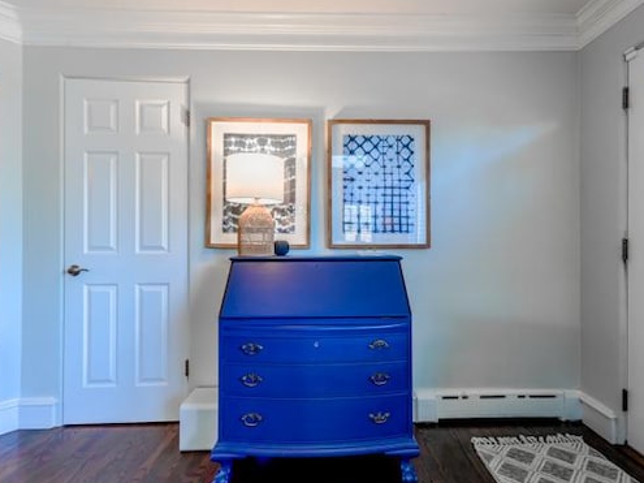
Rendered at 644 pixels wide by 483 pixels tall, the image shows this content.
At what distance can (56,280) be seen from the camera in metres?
2.27

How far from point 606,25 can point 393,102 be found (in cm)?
119

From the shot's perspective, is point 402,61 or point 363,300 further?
point 402,61

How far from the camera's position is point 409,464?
5.45 feet

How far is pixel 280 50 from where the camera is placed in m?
2.25

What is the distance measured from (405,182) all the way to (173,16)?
1.64 meters

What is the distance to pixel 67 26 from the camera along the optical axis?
7.26ft

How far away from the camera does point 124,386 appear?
2272 millimetres

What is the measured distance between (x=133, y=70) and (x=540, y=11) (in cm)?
237

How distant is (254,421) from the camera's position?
1.65 meters

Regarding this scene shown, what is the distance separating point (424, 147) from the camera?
7.34 feet

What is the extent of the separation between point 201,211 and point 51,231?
868 mm

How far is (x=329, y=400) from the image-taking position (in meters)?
1.64

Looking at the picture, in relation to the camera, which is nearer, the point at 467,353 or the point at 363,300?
the point at 363,300

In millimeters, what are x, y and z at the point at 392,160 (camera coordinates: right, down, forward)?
(421, -480, 2238)

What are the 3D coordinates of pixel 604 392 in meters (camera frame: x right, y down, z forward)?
(1.55, 0.83, 2.04)

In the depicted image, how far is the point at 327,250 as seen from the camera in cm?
225

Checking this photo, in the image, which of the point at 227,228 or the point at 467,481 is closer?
the point at 467,481

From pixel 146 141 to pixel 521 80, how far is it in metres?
2.28

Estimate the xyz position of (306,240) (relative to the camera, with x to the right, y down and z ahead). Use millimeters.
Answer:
(-88, -8, 2241)

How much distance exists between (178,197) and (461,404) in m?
2.07
